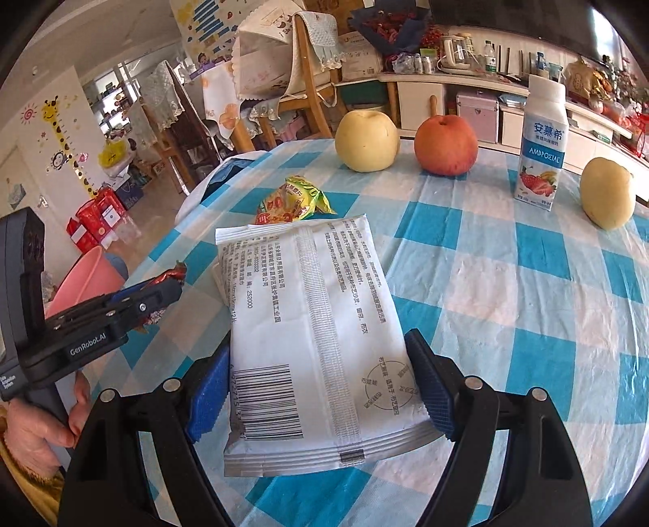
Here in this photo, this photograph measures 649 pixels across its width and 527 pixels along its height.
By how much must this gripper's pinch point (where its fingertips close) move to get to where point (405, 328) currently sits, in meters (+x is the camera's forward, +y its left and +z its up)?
(0.023, -0.050, -0.002)

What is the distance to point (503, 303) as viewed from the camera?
14.1 centimetres

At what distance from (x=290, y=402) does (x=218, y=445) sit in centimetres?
9.4

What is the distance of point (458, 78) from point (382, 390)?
1.332m

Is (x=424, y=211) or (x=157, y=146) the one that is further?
(x=157, y=146)

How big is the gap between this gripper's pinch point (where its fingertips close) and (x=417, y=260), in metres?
0.099

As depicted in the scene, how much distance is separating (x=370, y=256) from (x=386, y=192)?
156 mm

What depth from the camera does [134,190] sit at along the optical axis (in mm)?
2297

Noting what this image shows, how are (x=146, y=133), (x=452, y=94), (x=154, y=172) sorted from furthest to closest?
(x=154, y=172) > (x=146, y=133) > (x=452, y=94)

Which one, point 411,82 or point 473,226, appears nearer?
point 473,226

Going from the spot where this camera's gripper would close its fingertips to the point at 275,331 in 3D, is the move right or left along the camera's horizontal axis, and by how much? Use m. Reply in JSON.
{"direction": "left", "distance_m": 0.023}

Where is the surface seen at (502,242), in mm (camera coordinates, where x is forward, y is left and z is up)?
(174, -150, 22)

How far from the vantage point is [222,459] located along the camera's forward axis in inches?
4.55

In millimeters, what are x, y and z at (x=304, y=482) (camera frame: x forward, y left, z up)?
(101, 12, -119)

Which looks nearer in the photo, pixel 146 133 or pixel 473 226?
pixel 473 226

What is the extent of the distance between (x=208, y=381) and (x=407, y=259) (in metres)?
0.162

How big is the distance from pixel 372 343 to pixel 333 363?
0.018 metres

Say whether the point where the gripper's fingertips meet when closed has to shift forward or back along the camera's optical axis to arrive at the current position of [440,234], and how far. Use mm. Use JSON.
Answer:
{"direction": "forward", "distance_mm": 69}

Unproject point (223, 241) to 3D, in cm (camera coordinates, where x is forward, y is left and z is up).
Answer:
(14.3, 6.3, 1.7)

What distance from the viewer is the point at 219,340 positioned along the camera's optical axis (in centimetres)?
18.0

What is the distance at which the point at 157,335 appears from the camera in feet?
0.652

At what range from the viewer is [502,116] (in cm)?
80.2

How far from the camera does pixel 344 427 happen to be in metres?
0.081

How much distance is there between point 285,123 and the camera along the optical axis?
5.020ft

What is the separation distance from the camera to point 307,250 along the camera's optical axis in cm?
12.8

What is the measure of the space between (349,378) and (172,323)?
196 mm

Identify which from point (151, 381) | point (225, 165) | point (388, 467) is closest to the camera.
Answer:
point (388, 467)
